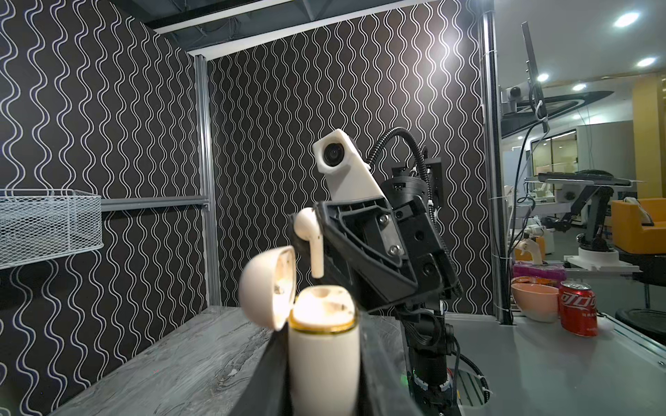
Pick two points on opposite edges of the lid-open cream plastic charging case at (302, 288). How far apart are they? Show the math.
Physical size: about 3.6 cm
Opposite edges: (239, 286), (346, 290)
Apparent size = sqrt((346 - 239)^2 + (290 - 286)^2) = 107 px
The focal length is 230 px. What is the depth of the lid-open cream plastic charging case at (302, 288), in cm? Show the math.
Depth = focal length * physical size / apparent size = 230 * 3.6 / 107 = 7.7 cm
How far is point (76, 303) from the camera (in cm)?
55.7
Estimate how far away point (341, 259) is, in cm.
12.6
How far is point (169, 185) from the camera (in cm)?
81.9
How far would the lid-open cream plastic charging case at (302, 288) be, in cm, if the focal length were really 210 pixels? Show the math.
Depth = focal length * physical size / apparent size = 210 * 3.6 / 107 = 7.1 cm
